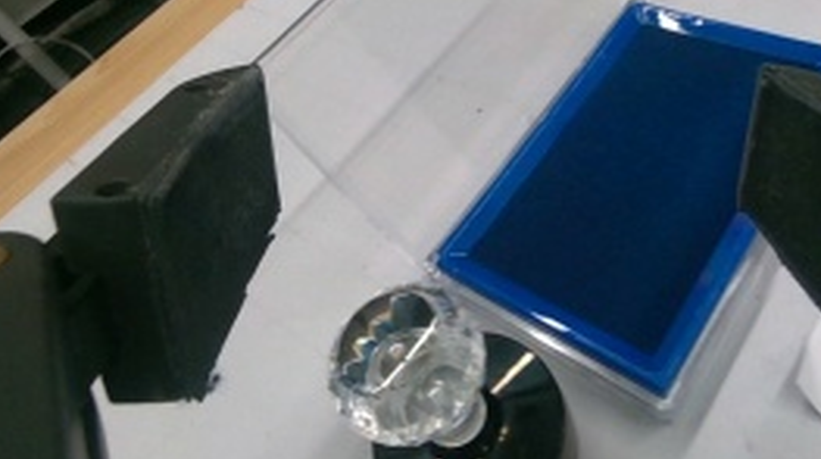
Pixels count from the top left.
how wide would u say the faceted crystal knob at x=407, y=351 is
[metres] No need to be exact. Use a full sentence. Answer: The faceted crystal knob at x=407, y=351 measures 0.03 metres across.
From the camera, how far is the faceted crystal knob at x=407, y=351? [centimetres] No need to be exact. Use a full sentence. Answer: The faceted crystal knob at x=407, y=351 lies at roughly 14 centimetres from the camera.
